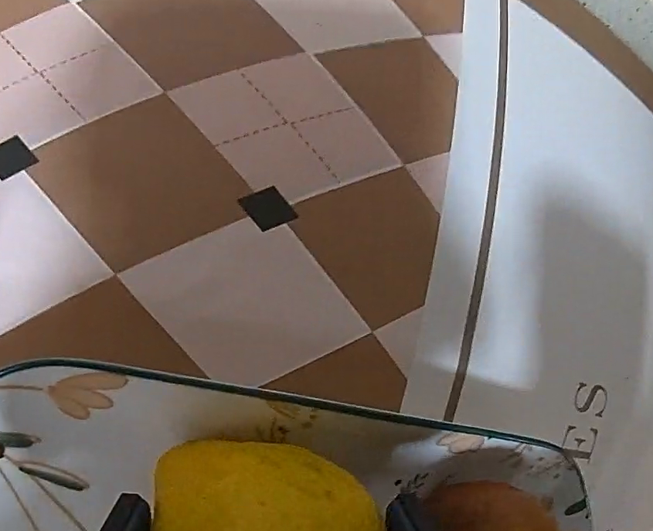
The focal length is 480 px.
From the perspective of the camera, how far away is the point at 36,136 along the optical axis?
4.83 inches

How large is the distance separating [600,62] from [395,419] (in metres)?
0.235

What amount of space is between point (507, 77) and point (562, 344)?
0.119m

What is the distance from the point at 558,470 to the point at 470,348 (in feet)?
0.198

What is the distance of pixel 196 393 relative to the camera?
4.33 inches

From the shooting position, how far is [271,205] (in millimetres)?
148

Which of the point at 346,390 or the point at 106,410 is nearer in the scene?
the point at 106,410

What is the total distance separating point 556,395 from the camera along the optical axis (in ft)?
0.627

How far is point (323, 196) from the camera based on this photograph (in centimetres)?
15.5

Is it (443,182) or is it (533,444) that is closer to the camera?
(533,444)

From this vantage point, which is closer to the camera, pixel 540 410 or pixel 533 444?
pixel 533 444

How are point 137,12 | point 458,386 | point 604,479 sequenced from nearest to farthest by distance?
1. point 137,12
2. point 458,386
3. point 604,479

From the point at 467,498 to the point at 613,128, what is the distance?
0.688 ft

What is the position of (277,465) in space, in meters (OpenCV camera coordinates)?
(-0.010, 0.044, 0.098)

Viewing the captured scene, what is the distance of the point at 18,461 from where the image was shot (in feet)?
0.338

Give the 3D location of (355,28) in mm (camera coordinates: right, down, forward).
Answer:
(13, -91, 164)

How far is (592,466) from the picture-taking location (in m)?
0.202

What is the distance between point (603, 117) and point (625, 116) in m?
0.026

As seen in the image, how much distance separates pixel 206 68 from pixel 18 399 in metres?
0.115

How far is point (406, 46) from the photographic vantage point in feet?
0.562

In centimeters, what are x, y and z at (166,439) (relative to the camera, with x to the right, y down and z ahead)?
(-4.3, 4.6, 11.5)

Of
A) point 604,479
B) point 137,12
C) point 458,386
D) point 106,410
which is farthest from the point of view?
point 604,479

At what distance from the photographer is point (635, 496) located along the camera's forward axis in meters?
0.222
